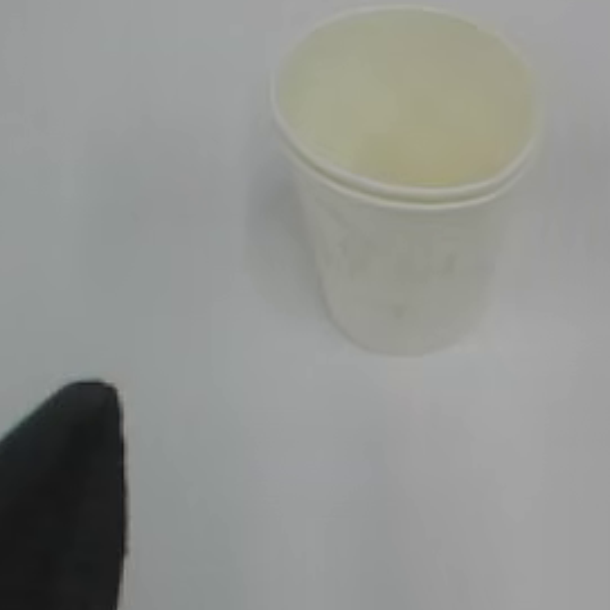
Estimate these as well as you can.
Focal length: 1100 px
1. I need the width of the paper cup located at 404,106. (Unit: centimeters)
6.4
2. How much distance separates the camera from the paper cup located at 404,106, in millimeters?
333
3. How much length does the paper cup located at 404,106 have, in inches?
4.0
